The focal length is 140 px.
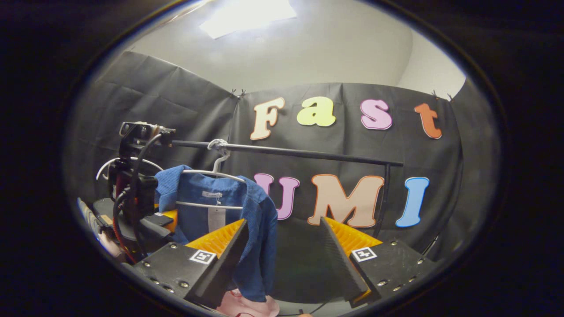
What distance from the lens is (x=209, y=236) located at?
9.2 cm

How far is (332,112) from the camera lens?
2.479 ft

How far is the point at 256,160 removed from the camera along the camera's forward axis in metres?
0.90

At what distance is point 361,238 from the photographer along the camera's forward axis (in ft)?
0.28

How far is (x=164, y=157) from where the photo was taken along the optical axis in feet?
2.01

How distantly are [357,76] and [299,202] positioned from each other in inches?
43.11

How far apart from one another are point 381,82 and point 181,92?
144.5 cm

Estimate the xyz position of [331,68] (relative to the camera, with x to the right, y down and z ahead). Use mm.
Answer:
(380, -838, 812)

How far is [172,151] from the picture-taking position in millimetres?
658

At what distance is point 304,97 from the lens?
88.3cm

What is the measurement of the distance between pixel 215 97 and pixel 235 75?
386 millimetres

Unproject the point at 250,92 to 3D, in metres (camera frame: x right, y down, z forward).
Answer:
(-0.320, -0.787, 1.204)

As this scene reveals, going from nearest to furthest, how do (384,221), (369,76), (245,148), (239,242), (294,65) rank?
1. (239,242)
2. (245,148)
3. (384,221)
4. (369,76)
5. (294,65)

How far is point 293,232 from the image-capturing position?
0.66m

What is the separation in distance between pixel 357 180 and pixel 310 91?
75.5 centimetres

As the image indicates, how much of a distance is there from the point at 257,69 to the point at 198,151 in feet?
3.11

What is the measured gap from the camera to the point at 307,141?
77.0 cm

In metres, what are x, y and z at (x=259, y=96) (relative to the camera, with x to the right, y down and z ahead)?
(-0.211, -0.662, 1.102)

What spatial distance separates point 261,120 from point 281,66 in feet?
1.95

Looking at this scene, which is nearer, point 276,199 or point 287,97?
point 276,199

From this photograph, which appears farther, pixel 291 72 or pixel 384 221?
pixel 291 72

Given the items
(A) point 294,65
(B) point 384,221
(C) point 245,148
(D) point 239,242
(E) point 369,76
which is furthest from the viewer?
(A) point 294,65

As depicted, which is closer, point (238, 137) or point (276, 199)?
point (276, 199)
